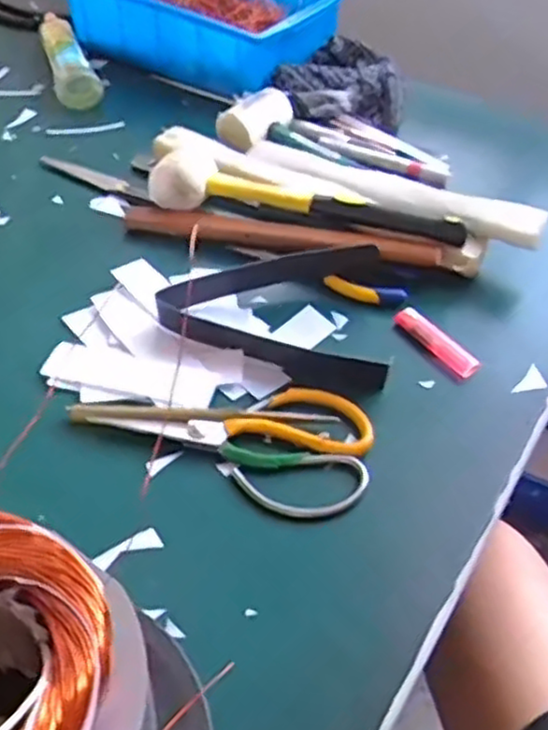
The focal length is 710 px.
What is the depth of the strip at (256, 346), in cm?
56.7
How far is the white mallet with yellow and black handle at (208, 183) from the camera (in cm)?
63.2
